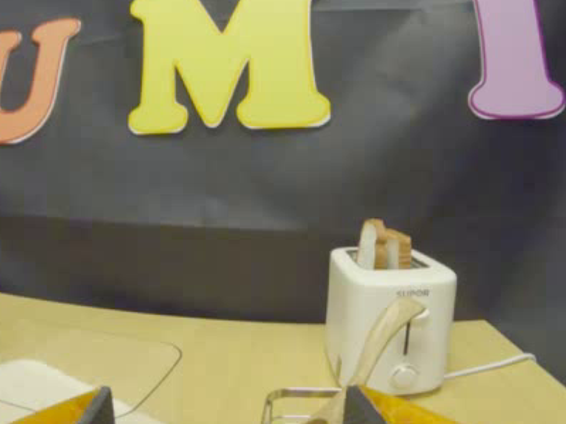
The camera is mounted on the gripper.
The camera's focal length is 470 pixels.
What's the distance from my viewpoint to the white toaster located at (x=356, y=307)? -> 48.8 cm
am i right that the spot at pixel (x=141, y=312) is further from camera than the spot at pixel (x=536, y=254) -> Yes
What is the distance between the camera and the spot at pixel (x=545, y=90)? -> 59.3 cm
How far does the spot at pixel (x=161, y=248) lie from the point of view of this shot? -> 77.5 cm
